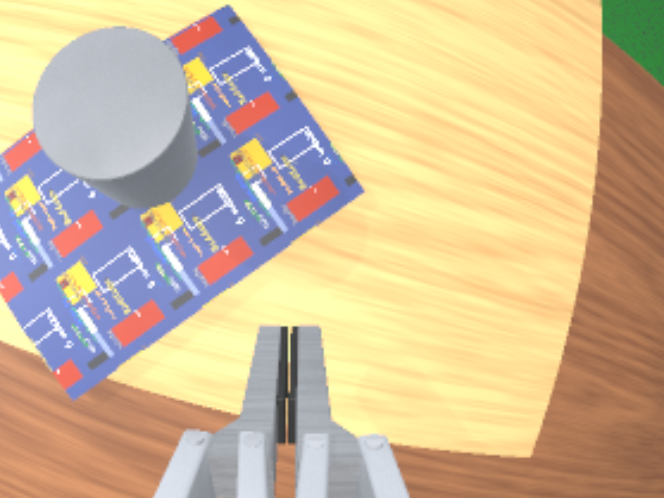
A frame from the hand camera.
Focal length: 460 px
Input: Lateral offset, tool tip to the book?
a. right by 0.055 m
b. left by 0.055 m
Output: b
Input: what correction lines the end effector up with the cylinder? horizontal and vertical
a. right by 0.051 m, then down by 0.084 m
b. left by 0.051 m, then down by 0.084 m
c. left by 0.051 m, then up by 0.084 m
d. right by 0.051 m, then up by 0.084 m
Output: c
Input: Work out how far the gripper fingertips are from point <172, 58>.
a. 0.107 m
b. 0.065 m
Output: a
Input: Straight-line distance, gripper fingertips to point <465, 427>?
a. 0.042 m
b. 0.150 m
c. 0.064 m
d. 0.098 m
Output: b
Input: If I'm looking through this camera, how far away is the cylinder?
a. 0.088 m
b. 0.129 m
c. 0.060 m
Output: b
